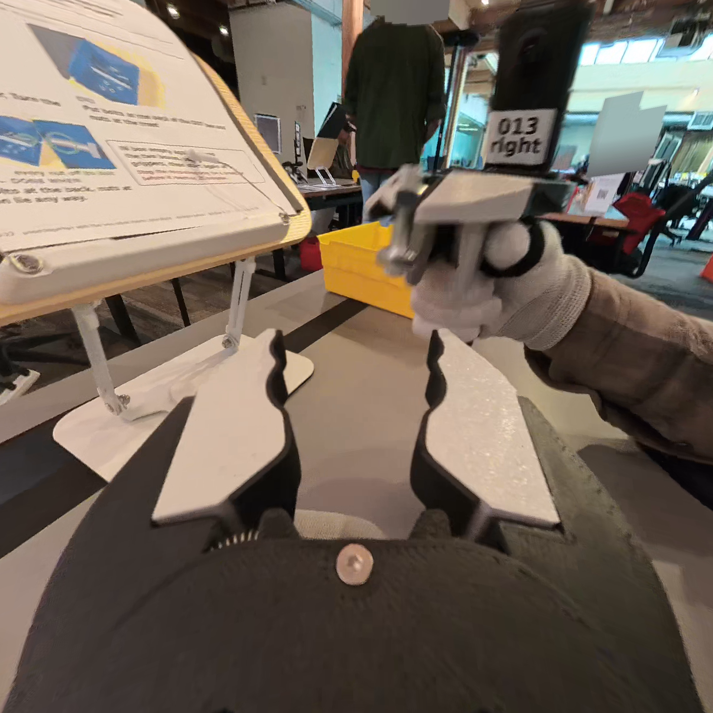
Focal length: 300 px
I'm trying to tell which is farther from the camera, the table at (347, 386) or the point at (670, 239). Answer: The point at (670, 239) lies farther out.
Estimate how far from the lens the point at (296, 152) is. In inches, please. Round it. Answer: The depth is 132 in.
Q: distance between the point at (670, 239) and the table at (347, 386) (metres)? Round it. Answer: Best guess: 6.92 m.
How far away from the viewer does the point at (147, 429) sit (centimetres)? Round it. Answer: 29 cm, roughly.
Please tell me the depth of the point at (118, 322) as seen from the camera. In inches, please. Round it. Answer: Around 65 in.
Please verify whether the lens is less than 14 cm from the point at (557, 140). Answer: no
